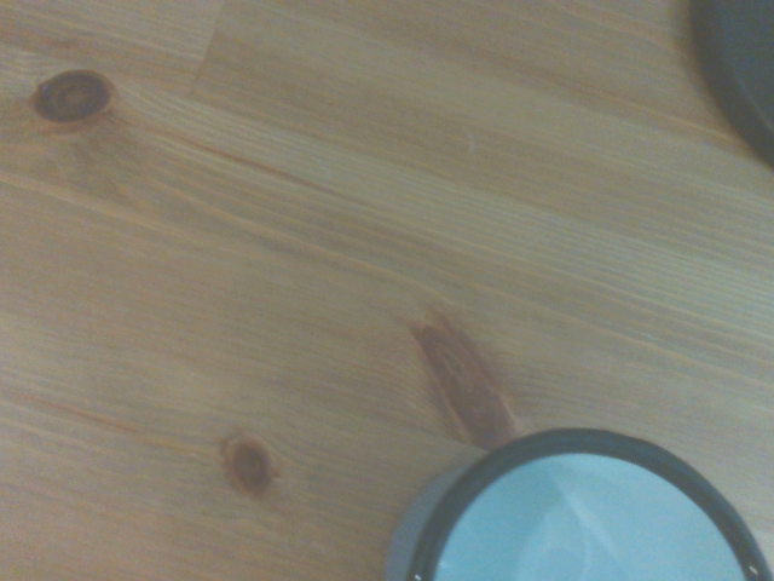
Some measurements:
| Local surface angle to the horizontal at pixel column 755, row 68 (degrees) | 1 |
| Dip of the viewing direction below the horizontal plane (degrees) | 73 |
